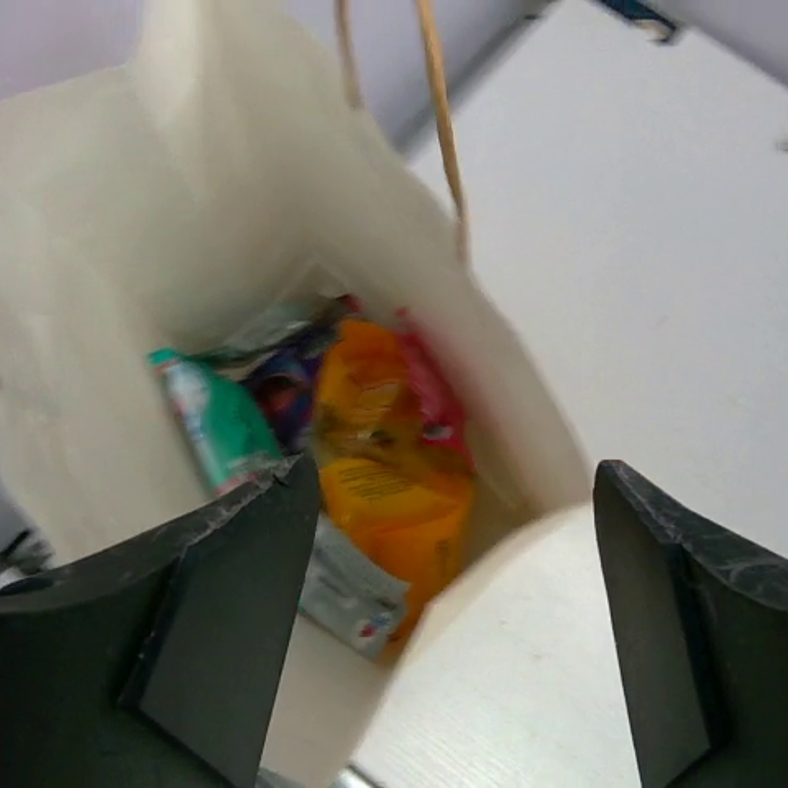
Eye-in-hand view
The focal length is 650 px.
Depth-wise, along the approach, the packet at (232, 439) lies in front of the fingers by thirteen centimetres.
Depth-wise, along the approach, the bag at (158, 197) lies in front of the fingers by seventeen centimetres.
